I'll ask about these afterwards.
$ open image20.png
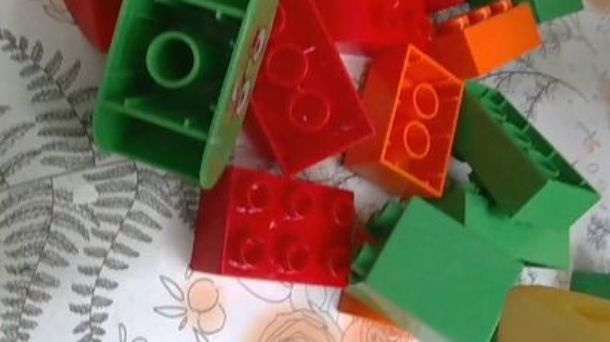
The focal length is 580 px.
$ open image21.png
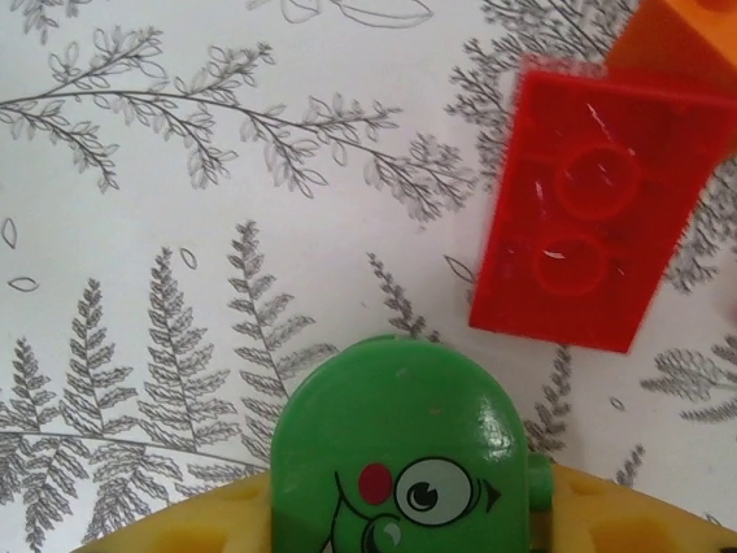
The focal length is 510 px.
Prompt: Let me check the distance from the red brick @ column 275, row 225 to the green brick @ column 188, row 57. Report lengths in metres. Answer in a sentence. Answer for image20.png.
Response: In the real scene, the red brick @ column 275, row 225 and the green brick @ column 188, row 57 are separated by 0.060 m, point to point.

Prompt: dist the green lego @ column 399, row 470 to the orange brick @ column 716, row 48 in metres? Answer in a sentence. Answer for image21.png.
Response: The vector from the green lego @ column 399, row 470 to the orange brick @ column 716, row 48 has a length of 0.082 m.

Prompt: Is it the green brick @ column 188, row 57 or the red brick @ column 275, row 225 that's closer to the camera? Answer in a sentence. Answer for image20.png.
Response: In the depth comparison of the green brick @ column 188, row 57 and the red brick @ column 275, row 225, the closer one is the green brick.

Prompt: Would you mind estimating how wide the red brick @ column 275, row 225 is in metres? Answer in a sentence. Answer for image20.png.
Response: To grasp the red brick @ column 275, row 225, the gripper must open about 0.032 m.

